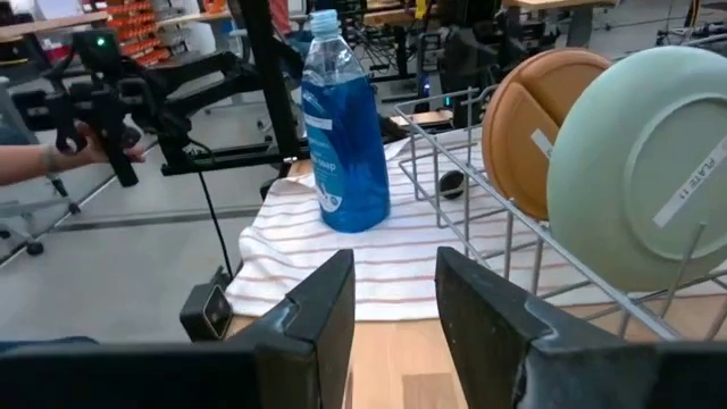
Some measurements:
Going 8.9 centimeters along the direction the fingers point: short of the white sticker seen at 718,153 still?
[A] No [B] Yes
B
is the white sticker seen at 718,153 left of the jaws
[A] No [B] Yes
A
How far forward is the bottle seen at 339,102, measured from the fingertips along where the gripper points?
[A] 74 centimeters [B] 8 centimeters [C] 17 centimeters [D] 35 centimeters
D
